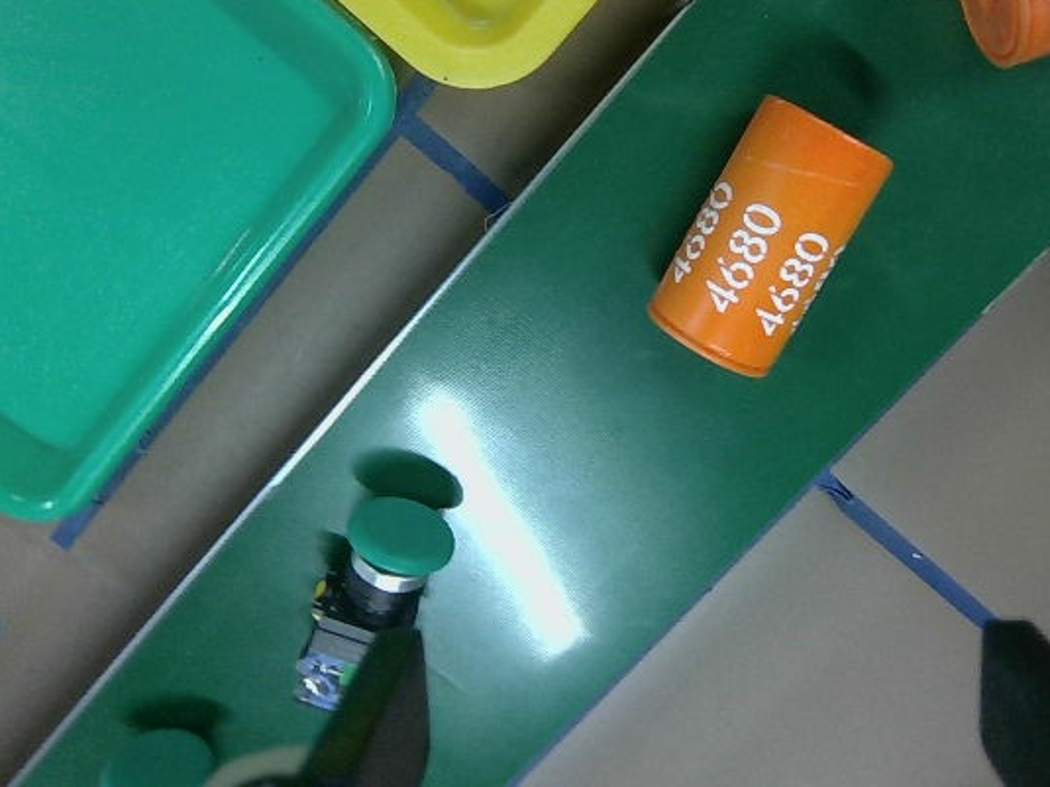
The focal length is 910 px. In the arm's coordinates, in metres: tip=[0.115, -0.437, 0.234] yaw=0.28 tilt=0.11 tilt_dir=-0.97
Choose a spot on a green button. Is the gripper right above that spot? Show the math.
Green button: at (401, 536)
Where the gripper would land: (646, 374)
Gap right in the image ≈ -0.090 m
Gap up in the image ≈ -0.054 m
Image right, in the arm's axes = (cos(yaw), sin(yaw)) = (cos(0.28), sin(0.28)) = (0.961, 0.276)
Image up, in the arm's axes = (-sin(yaw), cos(yaw)) = (-0.276, 0.961)
Move = gap right * image right + gap up * image up = -0.090 * (0.961, 0.276) + (-0.054) * (-0.276, 0.961) = (-0.072, -0.077) m
New position = tip + move = (0.115, -0.437) + (-0.072, -0.077) = (0.043, -0.514) m
Distance to move = sqrt((-0.072)^2 + (-0.077)^2) = 0.105 m
Lined up (within 0.02 m)? 0.105 >= 0.02, so no
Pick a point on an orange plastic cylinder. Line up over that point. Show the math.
Orange plastic cylinder: at (793, 193)
Where the gripper would land: (646, 374)
Gap right in the image ≈ 0.043 m
Gap up in the image ≈ 0.068 m
Image right, in the arm's axes = (cos(yaw), sin(yaw)) = (cos(0.28), sin(0.28)) = (0.961, 0.276)
Image up, in the arm's axes = (-sin(yaw), cos(yaw)) = (-0.276, 0.961)
Move = gap right * image right + gap up * image up = 0.043 * (0.961, 0.276) + 0.068 * (-0.276, 0.961) = (0.023, 0.077) m
New position = tip + move = (0.115, -0.437) + (0.023, 0.077) = (0.138, -0.360) m
Distance to move = sqrt(0.023^2 + 0.077^2) = 0.080 m
Lined up already (within 0.02 m)? 0.080 >= 0.02, so no
